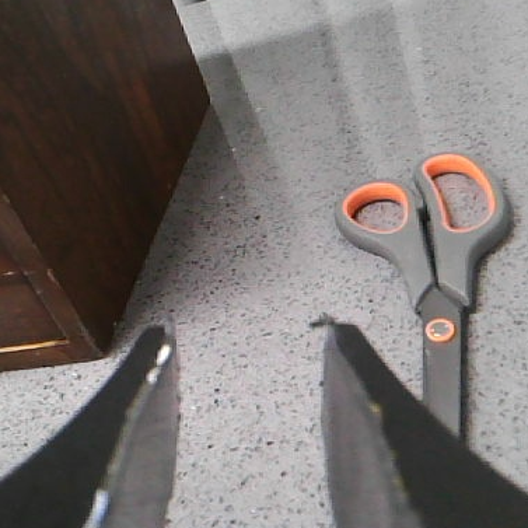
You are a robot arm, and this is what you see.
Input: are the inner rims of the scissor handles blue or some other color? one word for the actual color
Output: Orange
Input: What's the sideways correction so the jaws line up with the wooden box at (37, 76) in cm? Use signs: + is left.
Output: 9.0
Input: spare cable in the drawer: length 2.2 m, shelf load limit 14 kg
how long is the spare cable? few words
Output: 2.2 m long
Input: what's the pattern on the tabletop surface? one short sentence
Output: It's grey with small dark speckles all over.
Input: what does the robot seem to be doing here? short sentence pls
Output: The open gripper seems to be moving in over the table, maybe to pick up the scissors.
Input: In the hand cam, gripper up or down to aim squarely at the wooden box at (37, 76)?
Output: up
